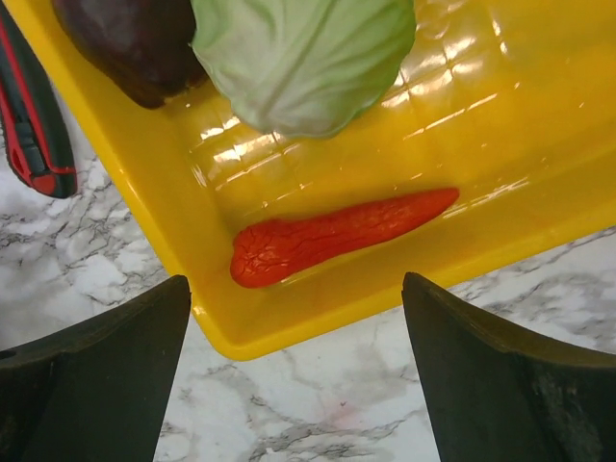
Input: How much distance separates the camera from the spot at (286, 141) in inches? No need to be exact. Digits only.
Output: 9
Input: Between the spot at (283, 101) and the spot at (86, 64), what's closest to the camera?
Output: spot at (283, 101)
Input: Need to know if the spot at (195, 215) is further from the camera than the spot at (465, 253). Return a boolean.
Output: True
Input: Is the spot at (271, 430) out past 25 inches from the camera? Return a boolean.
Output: False
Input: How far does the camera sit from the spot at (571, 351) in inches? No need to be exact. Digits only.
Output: 3
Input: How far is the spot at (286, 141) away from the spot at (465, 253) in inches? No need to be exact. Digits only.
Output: 5
